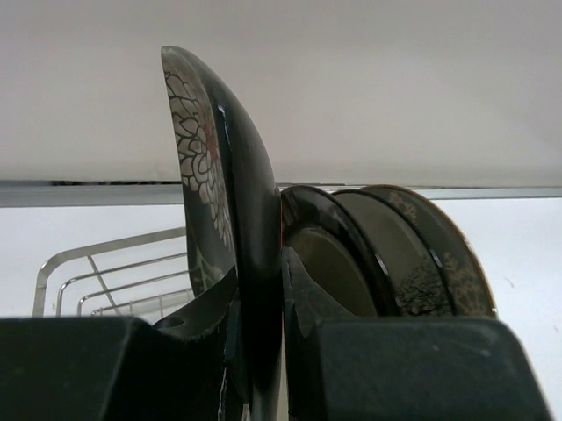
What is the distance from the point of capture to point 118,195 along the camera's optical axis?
1.615 ft

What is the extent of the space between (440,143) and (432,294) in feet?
1.240

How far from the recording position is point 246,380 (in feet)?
0.324

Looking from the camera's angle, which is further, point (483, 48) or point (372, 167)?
point (372, 167)

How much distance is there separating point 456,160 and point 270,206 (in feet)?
1.634

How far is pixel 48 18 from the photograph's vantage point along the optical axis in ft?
1.132

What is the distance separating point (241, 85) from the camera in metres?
0.415

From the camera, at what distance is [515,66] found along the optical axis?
0.423m

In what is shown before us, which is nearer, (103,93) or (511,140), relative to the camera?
(103,93)

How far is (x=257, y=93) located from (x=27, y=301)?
353mm

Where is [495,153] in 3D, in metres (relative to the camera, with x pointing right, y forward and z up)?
(0.328, 0.530, 0.091)

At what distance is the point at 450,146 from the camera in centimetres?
51.3

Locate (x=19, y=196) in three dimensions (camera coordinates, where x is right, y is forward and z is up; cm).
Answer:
(-36.7, 47.9, 2.4)

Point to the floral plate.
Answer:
[215,167]

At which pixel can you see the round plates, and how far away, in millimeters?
(395, 254), 204 millimeters

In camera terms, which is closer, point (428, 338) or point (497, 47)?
point (428, 338)

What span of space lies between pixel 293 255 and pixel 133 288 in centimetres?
32.4

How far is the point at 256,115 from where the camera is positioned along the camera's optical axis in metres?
0.449

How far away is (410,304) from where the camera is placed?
0.188 metres
